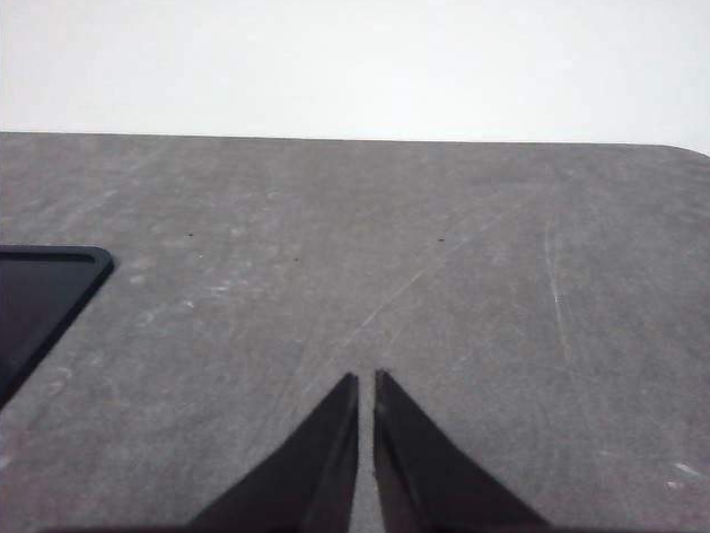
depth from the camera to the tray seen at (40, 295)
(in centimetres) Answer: Looks like 37.2 centimetres.
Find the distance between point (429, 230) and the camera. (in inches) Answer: Estimated at 18.8 inches.
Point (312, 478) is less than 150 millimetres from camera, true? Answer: Yes
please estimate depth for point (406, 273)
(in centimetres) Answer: The depth is 41.2 centimetres.
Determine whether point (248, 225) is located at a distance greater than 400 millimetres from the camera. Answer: Yes
